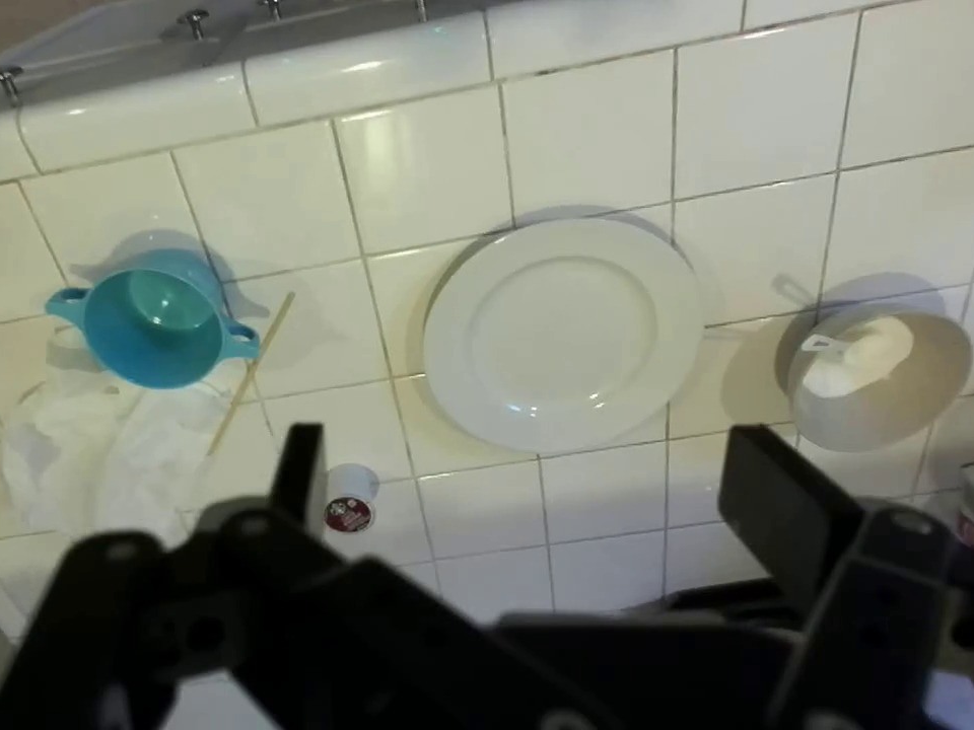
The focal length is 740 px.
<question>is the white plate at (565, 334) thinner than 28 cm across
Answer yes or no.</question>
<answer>Yes</answer>
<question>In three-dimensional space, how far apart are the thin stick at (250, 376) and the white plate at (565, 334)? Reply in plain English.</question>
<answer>Close to 25.6 cm.</answer>
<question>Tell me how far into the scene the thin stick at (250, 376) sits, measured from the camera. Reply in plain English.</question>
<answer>The camera is 61.2 cm from the thin stick at (250, 376).</answer>
